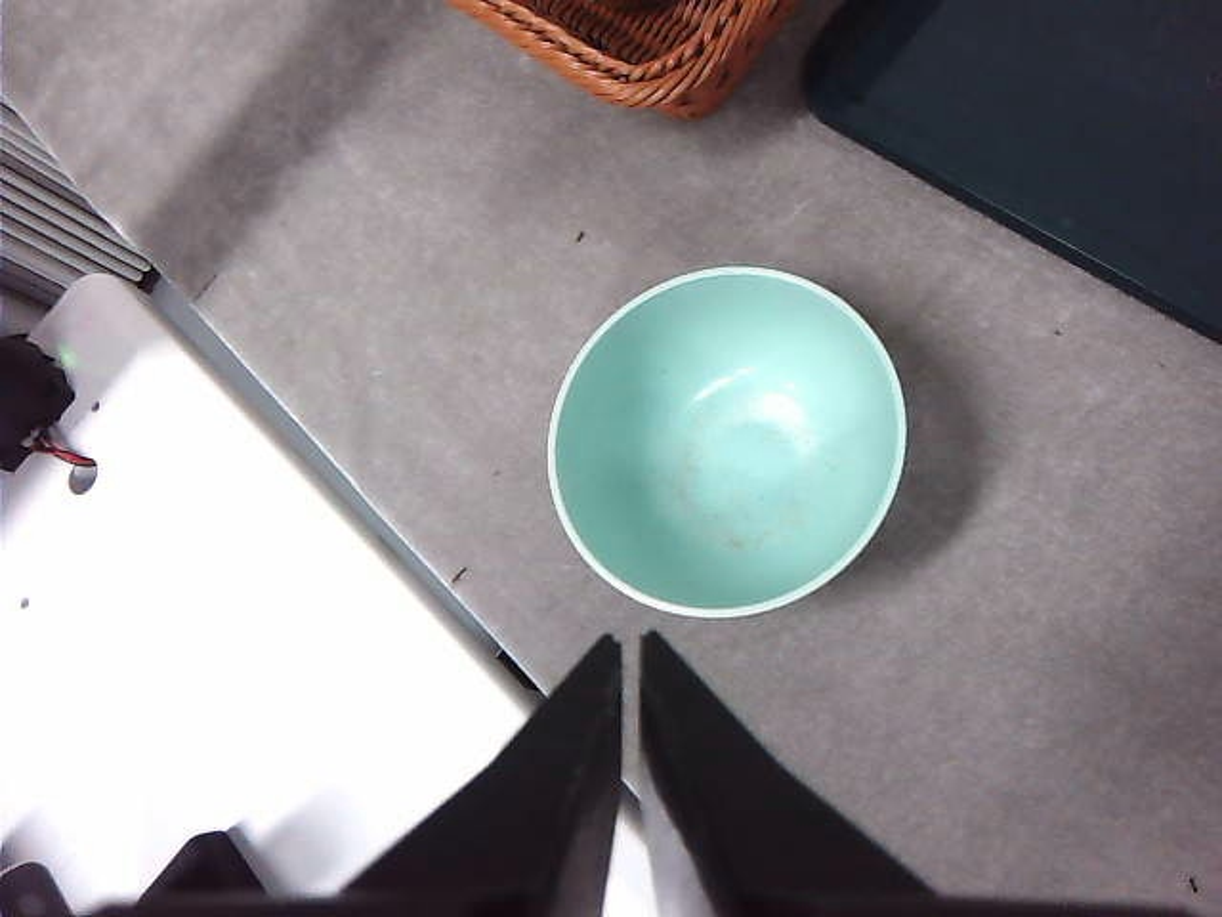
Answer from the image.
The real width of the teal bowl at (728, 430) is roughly 12 cm.
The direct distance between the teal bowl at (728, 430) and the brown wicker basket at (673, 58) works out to 14 cm.
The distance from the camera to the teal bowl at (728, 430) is 34 cm.
